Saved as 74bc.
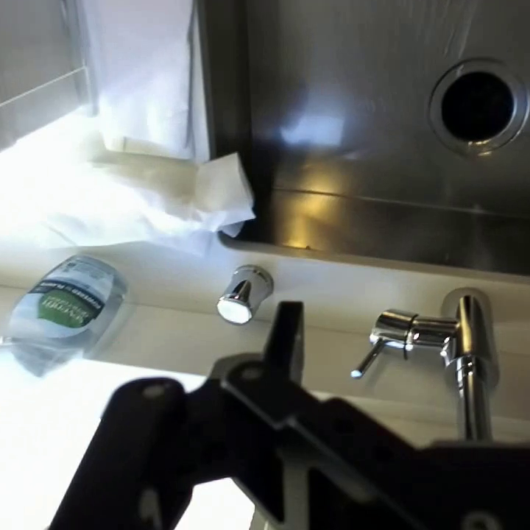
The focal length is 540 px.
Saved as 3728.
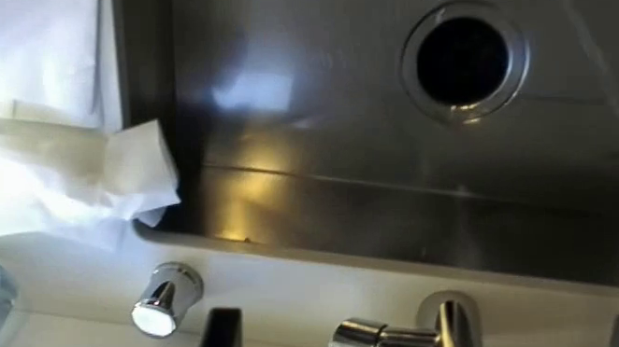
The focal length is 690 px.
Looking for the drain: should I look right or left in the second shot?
right
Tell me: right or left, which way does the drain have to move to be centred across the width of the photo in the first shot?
left
